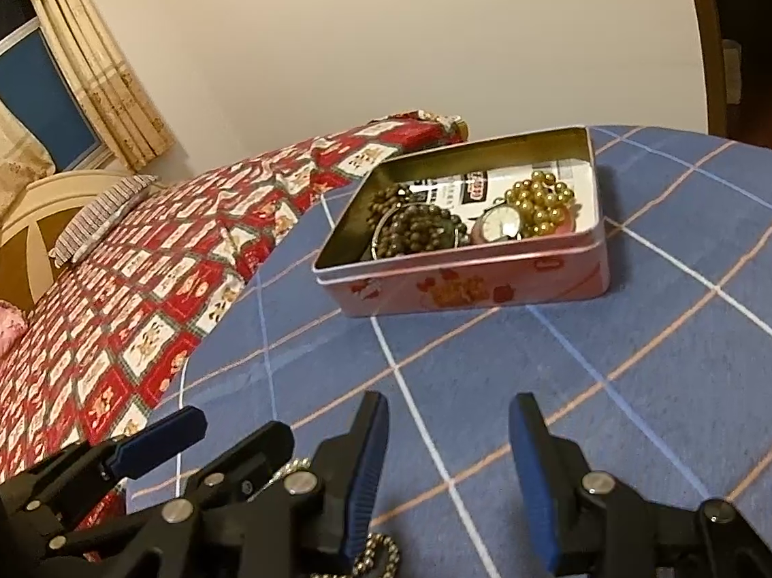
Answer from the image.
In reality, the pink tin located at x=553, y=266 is 20.7 centimeters wide.
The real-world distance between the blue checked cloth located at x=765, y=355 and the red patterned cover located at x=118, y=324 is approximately 72.4 centimeters.
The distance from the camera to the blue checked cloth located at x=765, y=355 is 16.3 centimeters.
